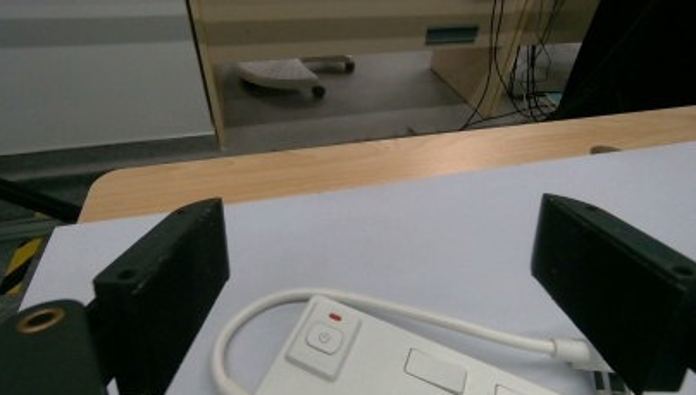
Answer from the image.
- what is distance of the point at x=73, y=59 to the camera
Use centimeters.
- 112.7 centimeters
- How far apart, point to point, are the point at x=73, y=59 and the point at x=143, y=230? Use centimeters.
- 118.3 centimeters
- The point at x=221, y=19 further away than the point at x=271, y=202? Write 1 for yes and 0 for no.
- 1
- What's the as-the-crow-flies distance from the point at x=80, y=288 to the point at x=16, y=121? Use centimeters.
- 137.0 centimeters
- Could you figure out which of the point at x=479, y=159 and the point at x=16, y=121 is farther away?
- the point at x=16, y=121
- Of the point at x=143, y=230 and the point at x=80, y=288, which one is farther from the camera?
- the point at x=143, y=230
